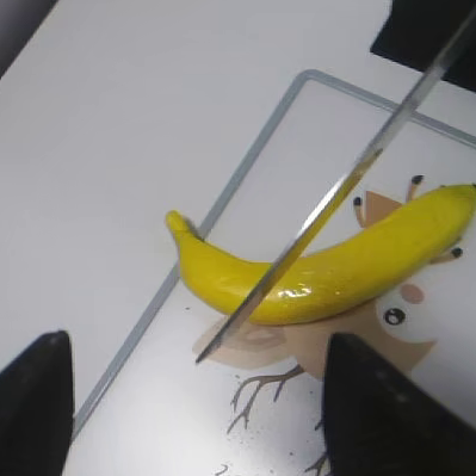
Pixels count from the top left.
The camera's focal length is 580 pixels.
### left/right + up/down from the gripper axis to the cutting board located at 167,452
14 millimeters to the left, 175 millimeters down.

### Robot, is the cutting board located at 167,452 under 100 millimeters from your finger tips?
No.

